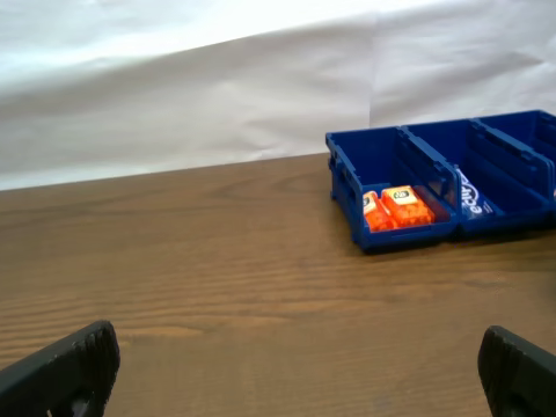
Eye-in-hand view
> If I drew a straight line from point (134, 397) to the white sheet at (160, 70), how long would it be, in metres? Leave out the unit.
0.437
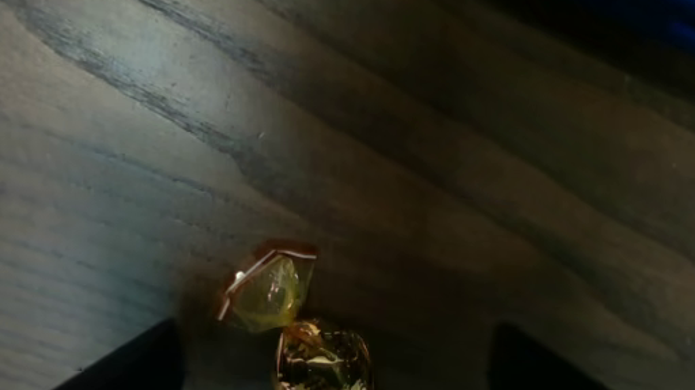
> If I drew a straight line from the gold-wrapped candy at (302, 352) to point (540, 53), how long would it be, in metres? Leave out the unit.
0.084
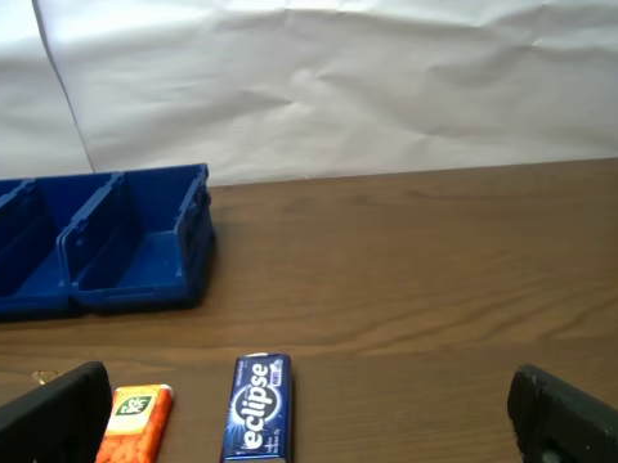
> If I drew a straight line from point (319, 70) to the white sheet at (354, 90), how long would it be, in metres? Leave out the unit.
0.052
